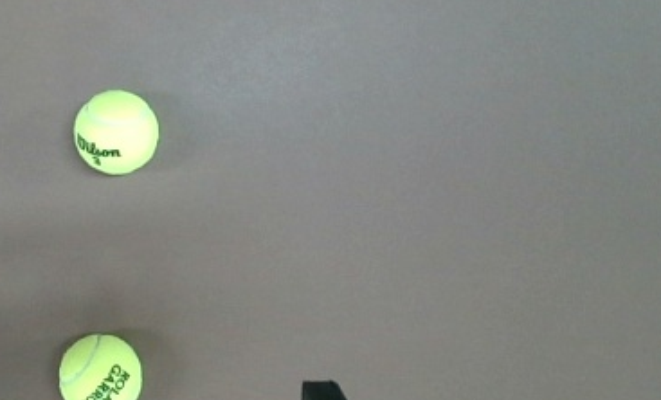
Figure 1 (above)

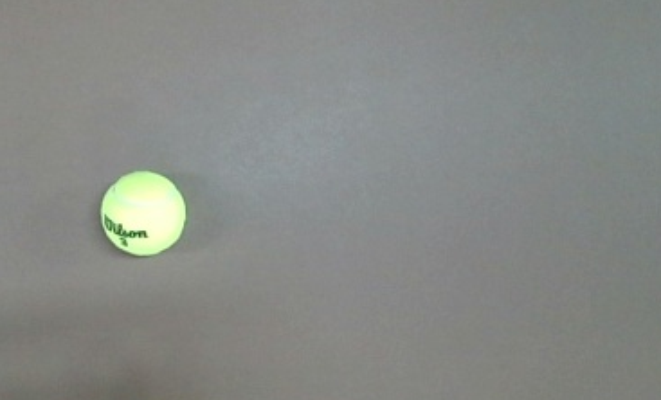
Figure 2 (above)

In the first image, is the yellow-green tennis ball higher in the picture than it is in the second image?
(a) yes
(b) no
(a)

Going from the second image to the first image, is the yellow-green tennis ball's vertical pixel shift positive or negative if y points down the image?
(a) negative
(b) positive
(a)

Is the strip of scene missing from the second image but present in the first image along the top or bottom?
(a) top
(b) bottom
(b)

